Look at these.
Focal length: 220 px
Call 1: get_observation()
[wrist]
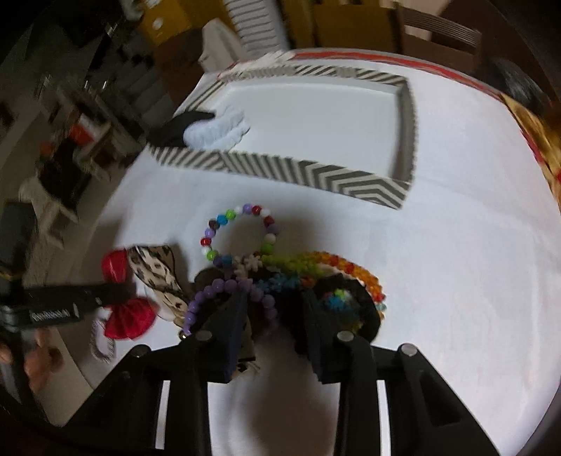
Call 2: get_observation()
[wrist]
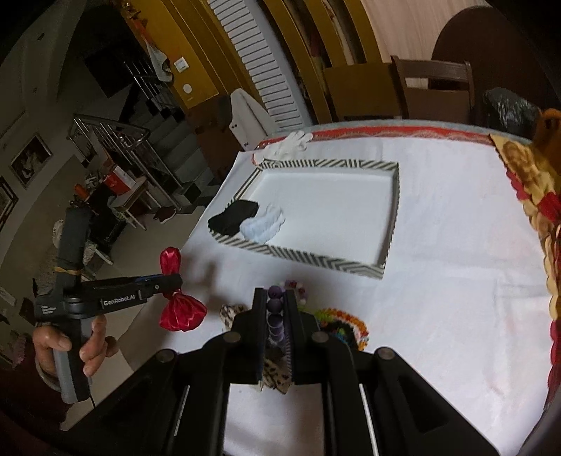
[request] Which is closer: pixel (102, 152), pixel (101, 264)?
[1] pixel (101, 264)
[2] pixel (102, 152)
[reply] [2] pixel (102, 152)
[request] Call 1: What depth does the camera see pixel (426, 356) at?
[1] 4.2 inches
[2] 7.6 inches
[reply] [1] 4.2 inches
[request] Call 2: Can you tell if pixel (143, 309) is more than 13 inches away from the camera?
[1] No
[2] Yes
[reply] [2] Yes
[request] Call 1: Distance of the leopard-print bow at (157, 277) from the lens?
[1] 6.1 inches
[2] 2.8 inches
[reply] [1] 6.1 inches
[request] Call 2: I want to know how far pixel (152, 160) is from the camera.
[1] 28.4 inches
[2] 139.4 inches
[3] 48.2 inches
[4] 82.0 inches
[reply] [4] 82.0 inches
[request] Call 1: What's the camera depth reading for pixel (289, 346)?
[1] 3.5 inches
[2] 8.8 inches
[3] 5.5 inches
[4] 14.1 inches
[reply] [3] 5.5 inches
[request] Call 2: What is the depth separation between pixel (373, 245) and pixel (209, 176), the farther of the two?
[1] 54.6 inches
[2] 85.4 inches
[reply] [2] 85.4 inches
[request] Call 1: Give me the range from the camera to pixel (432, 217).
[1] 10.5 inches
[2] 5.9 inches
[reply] [2] 5.9 inches
